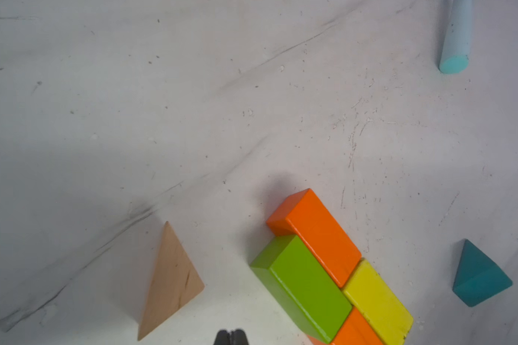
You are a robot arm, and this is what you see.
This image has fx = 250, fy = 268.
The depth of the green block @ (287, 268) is 15.5 cm.
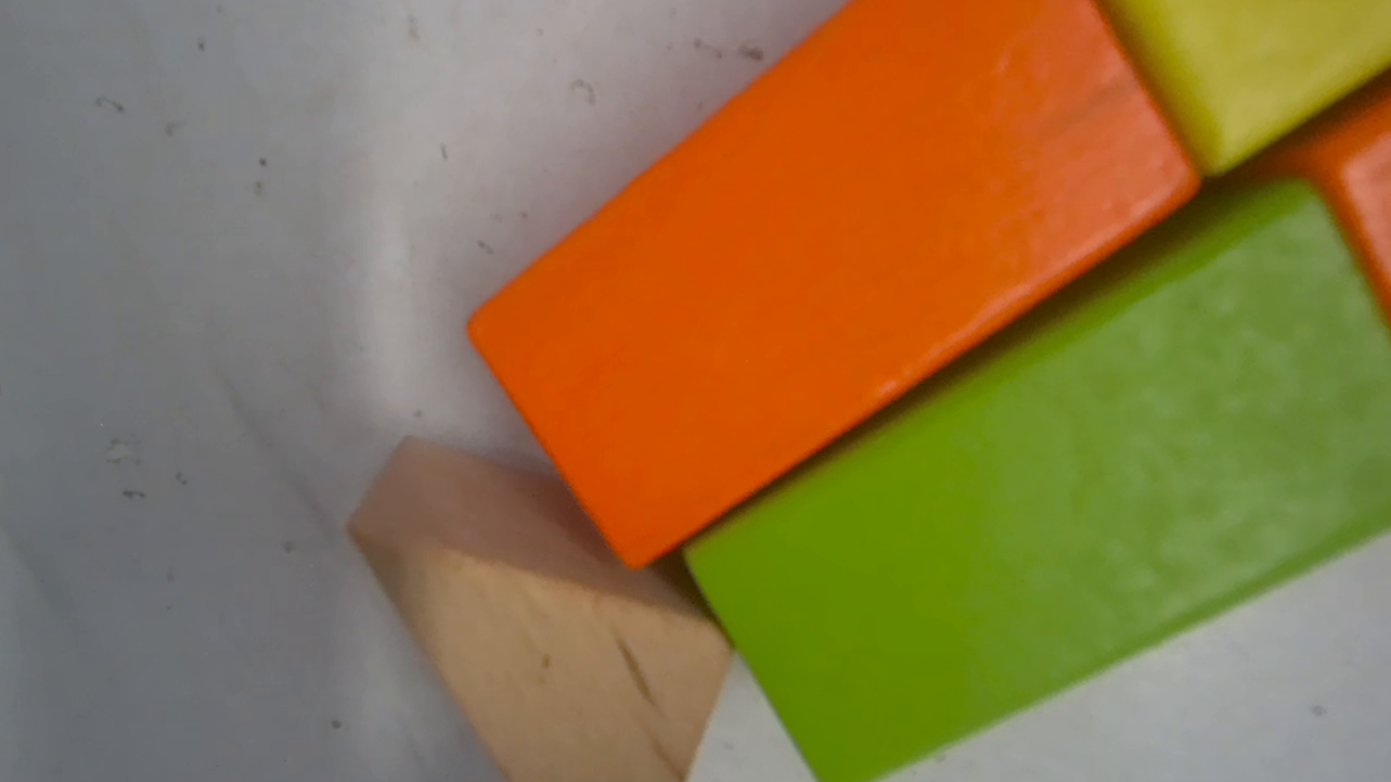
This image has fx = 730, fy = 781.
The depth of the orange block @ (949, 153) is 6.3 cm.
